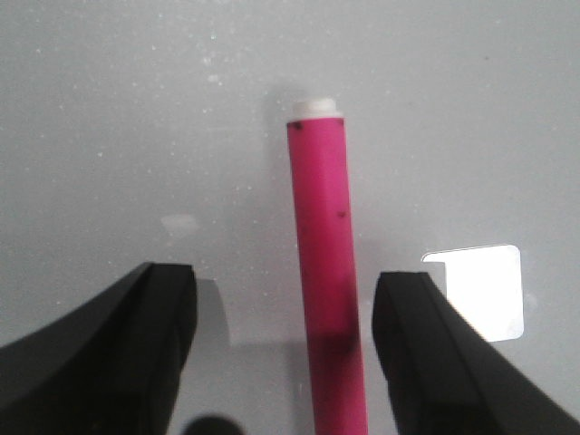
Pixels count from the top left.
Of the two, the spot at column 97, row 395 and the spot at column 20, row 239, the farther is the spot at column 20, row 239.
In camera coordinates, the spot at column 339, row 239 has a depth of 11.3cm.
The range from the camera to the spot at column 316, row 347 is 11.7cm.
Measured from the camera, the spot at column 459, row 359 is 8.0cm away.
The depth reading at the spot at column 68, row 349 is 7.2cm.
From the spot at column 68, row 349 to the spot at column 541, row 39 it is 13.8cm.
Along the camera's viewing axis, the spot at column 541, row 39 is 12.6cm out.
